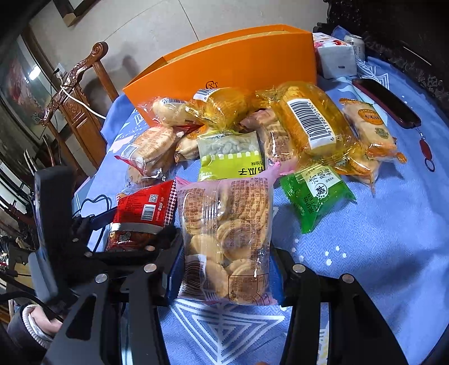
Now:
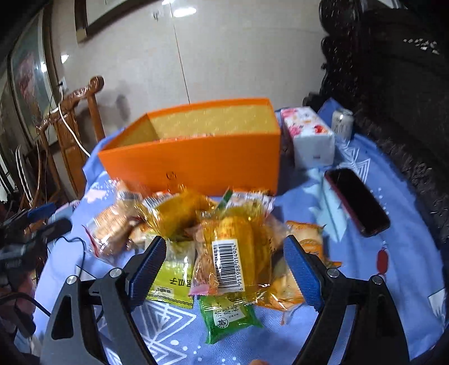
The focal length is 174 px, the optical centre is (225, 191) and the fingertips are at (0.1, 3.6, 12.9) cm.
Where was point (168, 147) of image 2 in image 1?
[203, 56]
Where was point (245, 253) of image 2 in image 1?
[323, 110]
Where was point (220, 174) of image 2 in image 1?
[261, 74]
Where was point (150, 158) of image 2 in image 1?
[187, 72]
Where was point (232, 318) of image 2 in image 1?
[329, 183]
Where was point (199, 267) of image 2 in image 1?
[273, 142]
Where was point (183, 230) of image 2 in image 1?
[239, 123]
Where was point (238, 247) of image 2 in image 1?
[314, 105]
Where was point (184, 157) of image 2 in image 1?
[222, 63]
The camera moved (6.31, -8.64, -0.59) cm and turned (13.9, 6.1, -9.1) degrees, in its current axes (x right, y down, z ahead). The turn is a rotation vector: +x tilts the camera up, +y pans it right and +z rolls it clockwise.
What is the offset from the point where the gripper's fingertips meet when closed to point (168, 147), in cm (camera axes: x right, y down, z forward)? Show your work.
In image 1: (203, 56)
Lens distortion: too large to triangulate
Estimated depth: about 24.2 cm
Right of the camera: about -8.4 cm
Down from the camera: about -6.4 cm
From the fingertips = (right, down, depth) - fingertips = (-8.4, -6.4, 24.2) - (0.1, 3.6, 12.9) = (-8.5, -10.0, 11.3) cm
Would closing now pinch that exact spot? no
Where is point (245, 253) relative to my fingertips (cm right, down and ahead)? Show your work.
In image 1: (323, 110)
Lens distortion: too large to triangulate
Estimated depth: about 15.7 cm
Right of the camera: about 2.0 cm
Down from the camera: about 5.9 cm
From the fingertips = (right, down, depth) - fingertips = (2.0, 5.9, 15.7) - (0.1, 3.6, 12.9) = (1.9, 2.3, 2.8) cm
Would closing now pinch that exact spot? no
